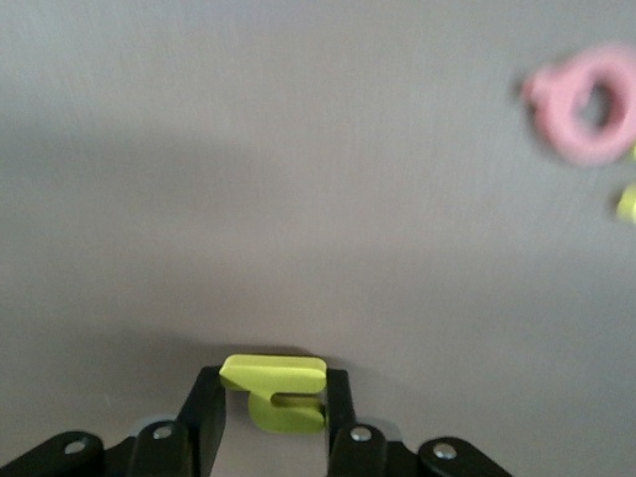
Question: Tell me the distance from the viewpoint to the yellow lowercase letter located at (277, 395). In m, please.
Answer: Estimated at 0.158 meters.

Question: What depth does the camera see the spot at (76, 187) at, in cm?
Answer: Close to 15.2 centimeters.

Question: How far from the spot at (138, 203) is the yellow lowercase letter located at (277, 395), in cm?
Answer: Looks like 7.8 centimeters.

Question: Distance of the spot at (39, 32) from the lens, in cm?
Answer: 14.3 centimeters, roughly.

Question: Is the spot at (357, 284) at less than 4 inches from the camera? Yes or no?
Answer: No

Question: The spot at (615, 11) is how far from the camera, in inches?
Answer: About 6.0 inches from the camera.

